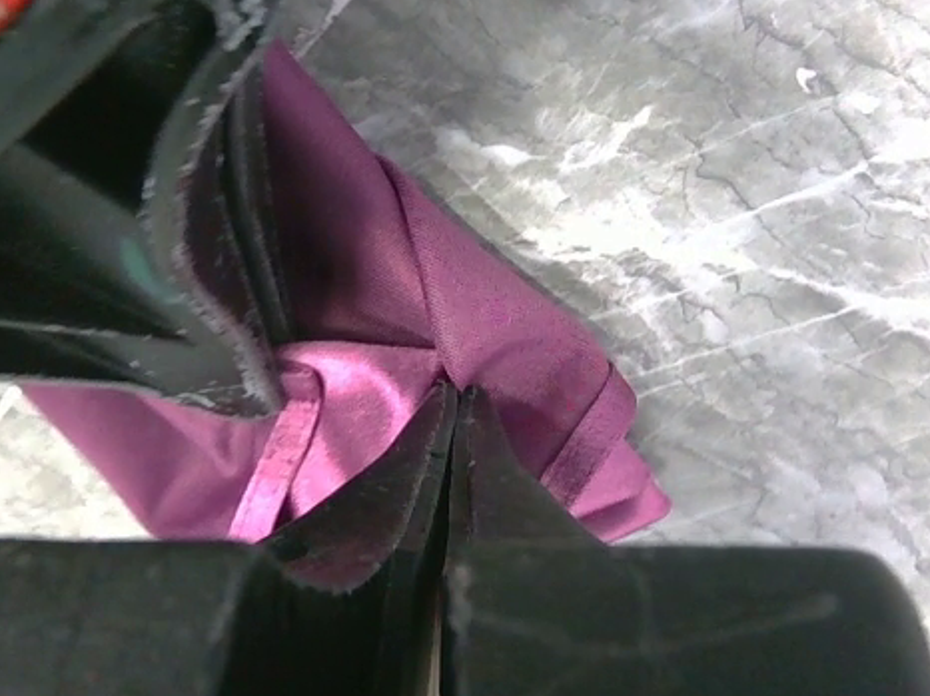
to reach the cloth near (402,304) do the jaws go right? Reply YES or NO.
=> NO
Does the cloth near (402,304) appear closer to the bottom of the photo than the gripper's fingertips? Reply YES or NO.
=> NO
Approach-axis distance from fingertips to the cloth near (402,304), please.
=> About 0.6 in
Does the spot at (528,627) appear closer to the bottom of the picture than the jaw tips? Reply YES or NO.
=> YES
